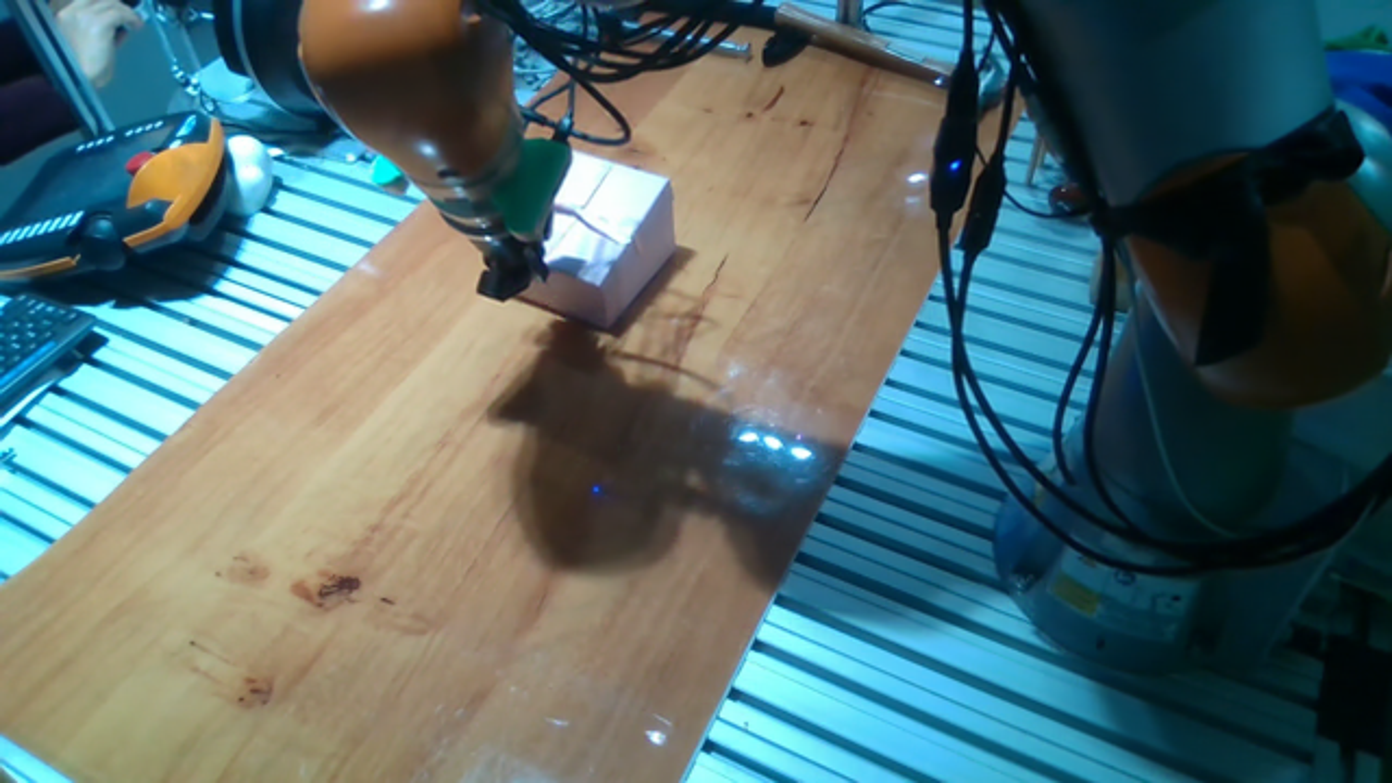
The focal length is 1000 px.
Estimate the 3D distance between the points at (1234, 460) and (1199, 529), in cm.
5.1
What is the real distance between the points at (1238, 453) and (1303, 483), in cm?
5.8
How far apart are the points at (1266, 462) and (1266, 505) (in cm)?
2.9
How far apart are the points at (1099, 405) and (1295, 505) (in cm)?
14.0
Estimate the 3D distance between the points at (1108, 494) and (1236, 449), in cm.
8.4
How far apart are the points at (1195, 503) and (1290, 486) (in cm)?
6.6
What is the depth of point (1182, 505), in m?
0.656
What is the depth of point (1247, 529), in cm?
66.0
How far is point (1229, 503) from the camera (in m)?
0.650
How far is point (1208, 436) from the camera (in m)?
0.653
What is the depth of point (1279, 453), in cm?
65.0
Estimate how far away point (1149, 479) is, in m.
0.663
